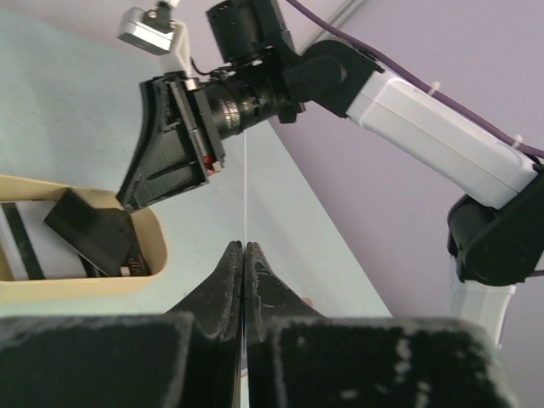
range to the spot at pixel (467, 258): 384 millimetres
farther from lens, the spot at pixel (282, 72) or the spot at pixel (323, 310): The spot at pixel (323, 310)
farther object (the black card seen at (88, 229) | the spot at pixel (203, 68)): The spot at pixel (203, 68)
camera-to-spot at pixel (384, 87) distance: 339 millimetres
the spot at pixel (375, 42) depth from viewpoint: 871 millimetres
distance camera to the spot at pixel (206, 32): 704 millimetres
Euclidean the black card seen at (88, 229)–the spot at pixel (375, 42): 784 millimetres
